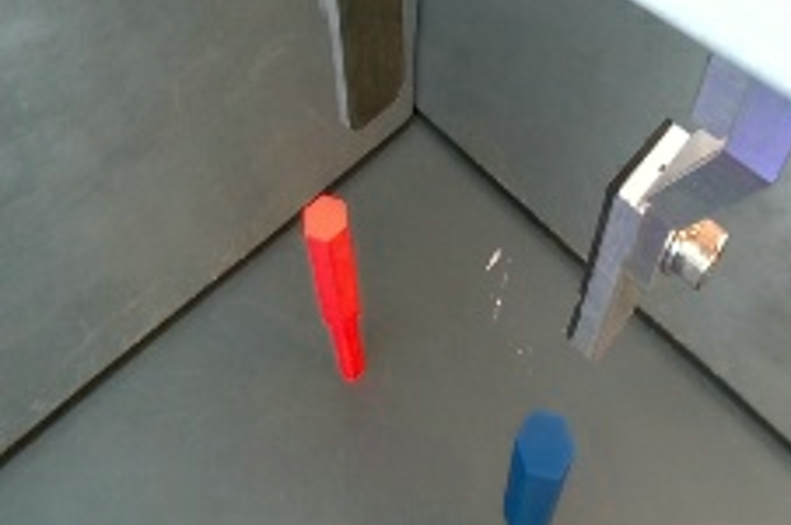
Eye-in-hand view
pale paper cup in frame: N
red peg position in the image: [337, 288]
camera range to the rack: can't see any rack
